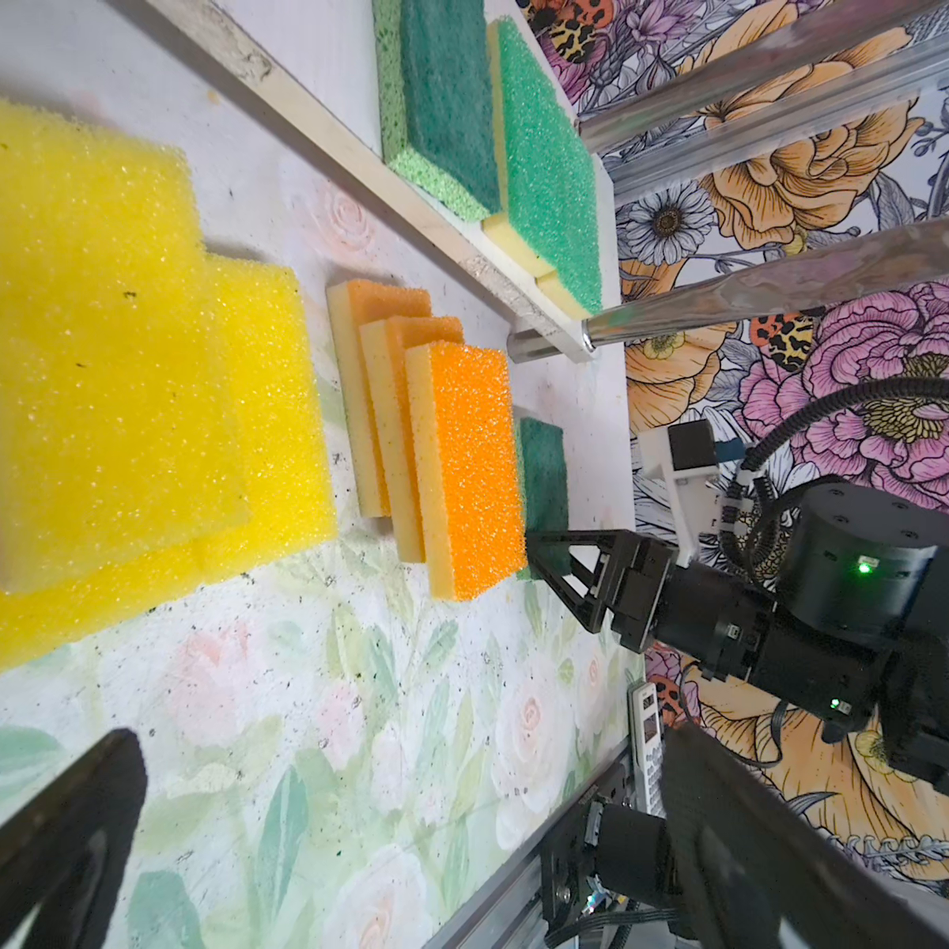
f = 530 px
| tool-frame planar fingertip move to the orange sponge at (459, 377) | Right: 2.9 cm, up: 0.3 cm. |
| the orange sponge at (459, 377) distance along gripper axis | 18.9 cm. |
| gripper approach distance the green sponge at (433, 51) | 21.0 cm. |
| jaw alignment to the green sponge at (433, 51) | Right: 1.5 cm, up: 13.0 cm. |
